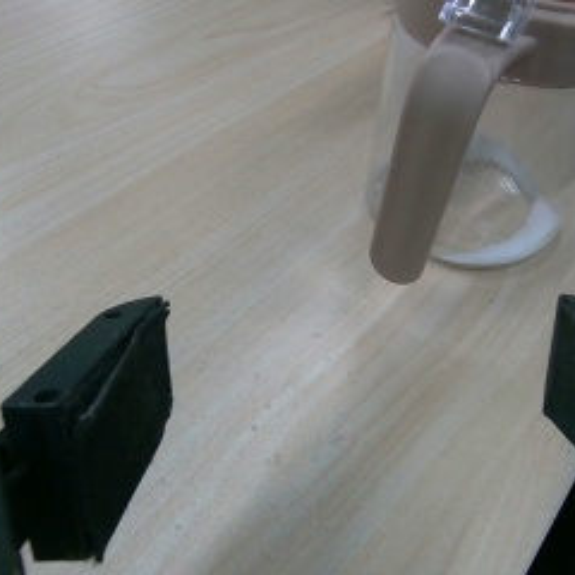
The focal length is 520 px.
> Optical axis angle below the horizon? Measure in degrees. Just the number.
52
